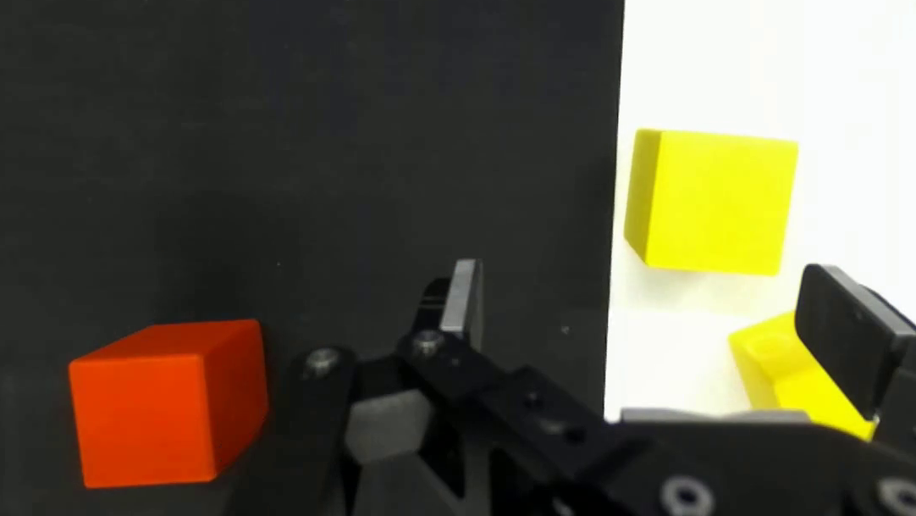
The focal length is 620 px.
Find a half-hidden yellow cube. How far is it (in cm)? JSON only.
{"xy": [778, 363], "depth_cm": 24.7}
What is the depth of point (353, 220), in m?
0.276
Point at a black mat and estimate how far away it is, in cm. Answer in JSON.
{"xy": [355, 100], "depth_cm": 26.7}
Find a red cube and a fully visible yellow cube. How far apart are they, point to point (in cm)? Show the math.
Red cube: pixel (143, 414), depth ~ 22.9 cm
Fully visible yellow cube: pixel (720, 202), depth ~ 22.1 cm
Offset in the image plane ~ 22.4 cm
Depth offset = 22.9 - 22.1 = 0.8 cm
Distance = sqrt(offset in the image plane**2 + depth offset**2) = sqrt(22.4**2 + 0.8**2) = 22.4 cm
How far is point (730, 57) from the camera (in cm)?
26.8
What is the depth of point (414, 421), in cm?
11.2
